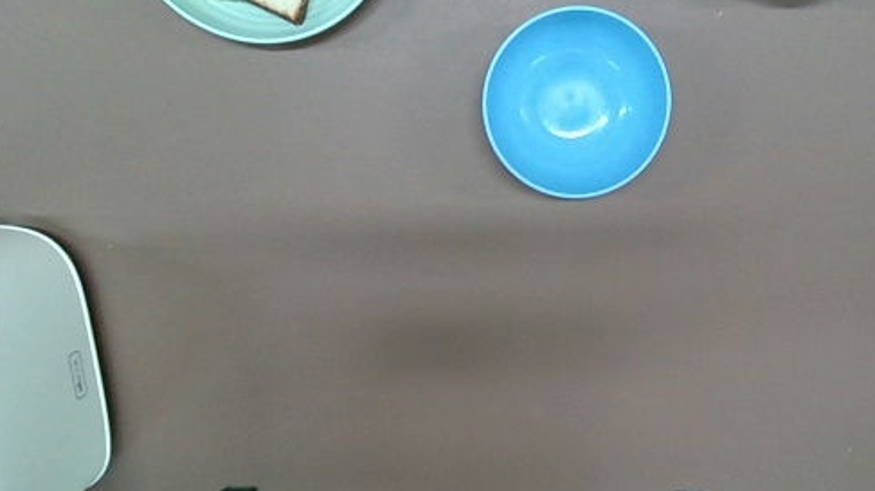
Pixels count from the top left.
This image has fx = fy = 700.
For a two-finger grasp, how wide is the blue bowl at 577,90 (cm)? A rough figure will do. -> 14
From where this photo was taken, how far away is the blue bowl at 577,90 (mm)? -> 534
